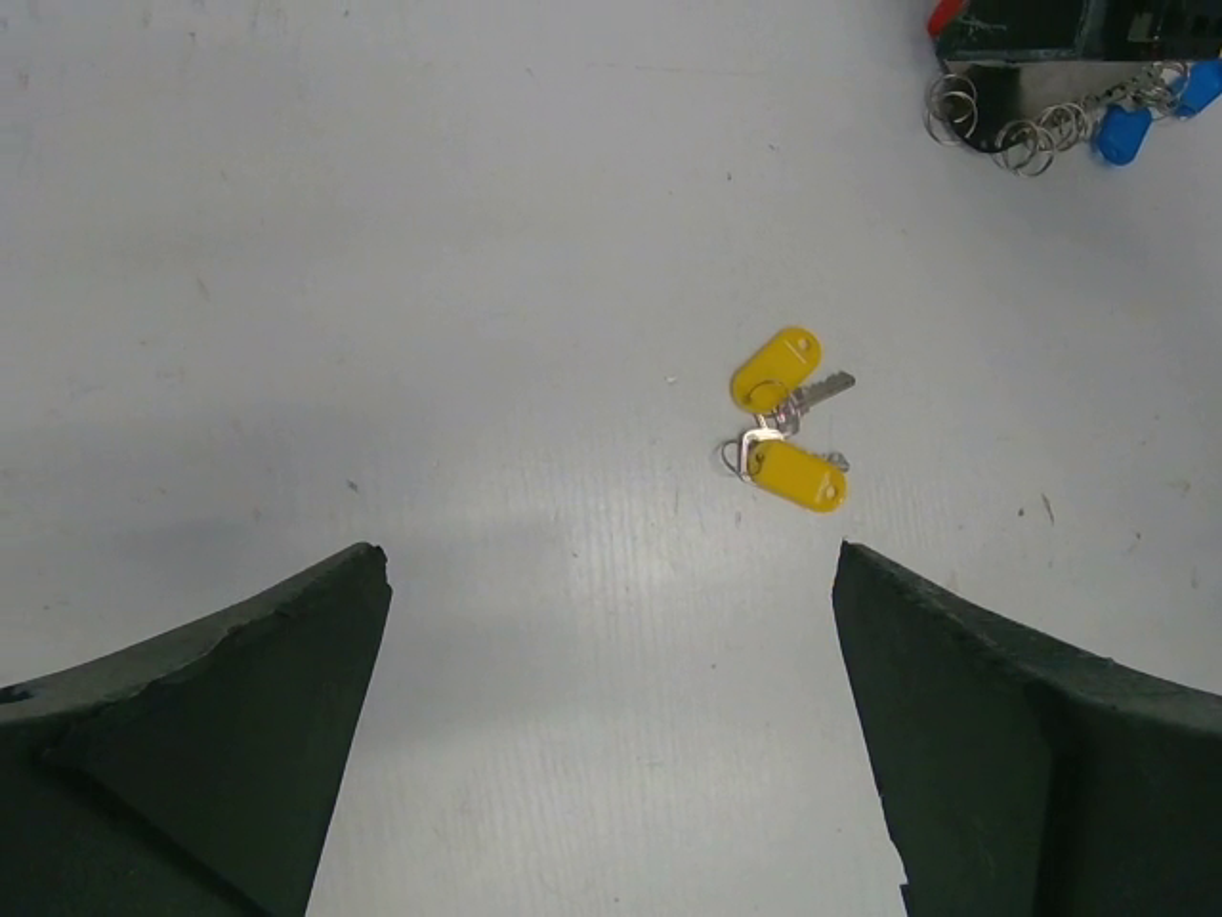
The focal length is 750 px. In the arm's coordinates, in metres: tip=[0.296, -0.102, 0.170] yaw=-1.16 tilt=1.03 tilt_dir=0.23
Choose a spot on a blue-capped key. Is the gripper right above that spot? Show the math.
Blue-capped key: pixel (1121, 132)
Where the gripper would land: (510, 557)
Error right in the image ≈ 0.313 m
Error up in the image ≈ 0.222 m
Image right, in the arm's axes = (cos(yaw), sin(yaw)) = (cos(-1.16), sin(-1.16)) = (0.399, -0.917)
Image up, in the arm's axes = (-sin(yaw), cos(yaw)) = (0.917, 0.399)
Move = error right · image right + error up · image up = 0.313 · (0.399, -0.917) + 0.222 · (0.917, 0.399) = (0.328, -0.198) m
Goal = tip + move = (0.296, -0.102) + (0.328, -0.198) = (0.624, -0.300) m
Length of the move = √(0.328² + (-0.198)²) = 0.383 m
Lined up (within 0.02 m)? 0.383 ≥ 0.02, so no
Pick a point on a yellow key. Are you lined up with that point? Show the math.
Yellow key: pixel (799, 476)
Where the gripper would land: (510, 557)
Error right in the image ≈ 0.122 m
Error up in the image ≈ 0.035 m
Image right, in the arm's axes = (cos(yaw), sin(yaw)) = (cos(-1.16), sin(-1.16)) = (0.399, -0.917)
Image up, in the arm's axes = (-sin(yaw), cos(yaw)) = (0.917, 0.399)
Move = error right · image right + error up · image up = 0.122 · (0.399, -0.917) + 0.035 · (0.917, 0.399) = (0.081, -0.098) m
Goal = tip + move = (0.296, -0.102) + (0.081, -0.098) = (0.377, -0.200) m
Length of the move = √(0.081² + (-0.098)²) = 0.127 m
Lined up (within 0.02 m)? 0.127 ≥ 0.02, so no
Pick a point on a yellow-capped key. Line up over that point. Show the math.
Yellow-capped key: pixel (778, 367)
Where the gripper would land: (510, 557)
Error right in the image ≈ 0.115 m
Error up in the image ≈ 0.083 m
Image right, in the arm's axes = (cos(yaw), sin(yaw)) = (cos(-1.16), sin(-1.16)) = (0.399, -0.917)
Image up, in the arm's axes = (-sin(yaw), cos(yaw)) = (0.917, 0.399)
Move = error right · image right + error up · image up = 0.115 · (0.399, -0.917) + 0.083 · (0.917, 0.399) = (0.122, -0.072) m
Goal = tip + move = (0.296, -0.102) + (0.122, -0.072) = (0.418, -0.174) m
Length of the move = √(0.122² + (-0.072)²) = 0.142 m
Lined up before moving (within 0.02 m)? 0.142 ≥ 0.02, so no
